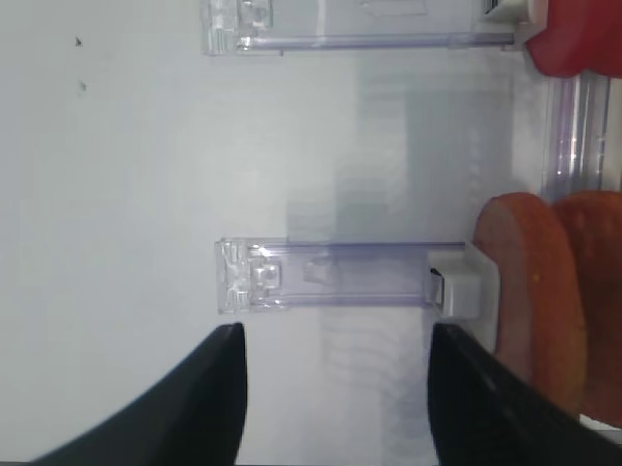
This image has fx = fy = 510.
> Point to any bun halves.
(565, 310)
